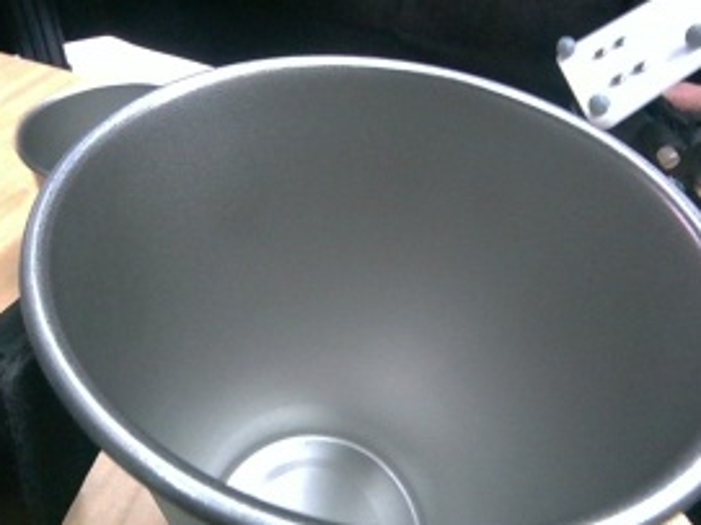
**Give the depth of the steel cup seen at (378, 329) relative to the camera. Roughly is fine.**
142 millimeters from the camera.

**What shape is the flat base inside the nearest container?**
Round

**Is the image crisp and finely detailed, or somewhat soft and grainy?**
Somewhat soft and grainy

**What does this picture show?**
A close view into an empty grey metal container with a shiny rim, with a similar container behind it, pale wood at the left and a white plate with round studs at the upper right.

